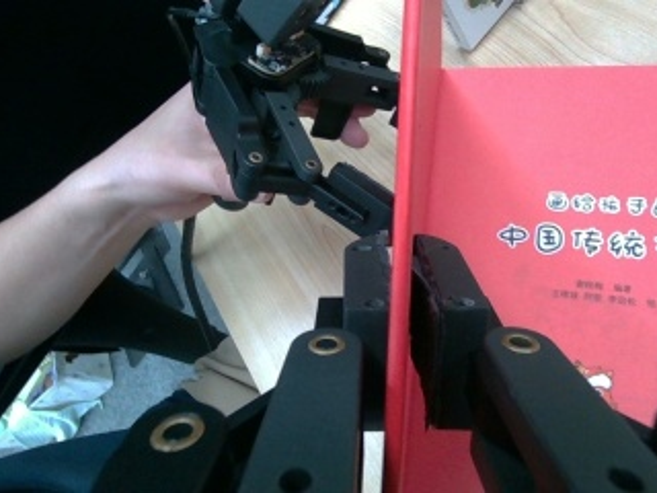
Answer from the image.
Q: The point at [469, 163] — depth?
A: 190 mm
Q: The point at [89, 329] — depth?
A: 499 mm
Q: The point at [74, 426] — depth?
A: 1670 mm
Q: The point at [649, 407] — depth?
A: 161 mm
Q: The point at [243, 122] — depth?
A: 187 mm
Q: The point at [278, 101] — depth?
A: 196 mm
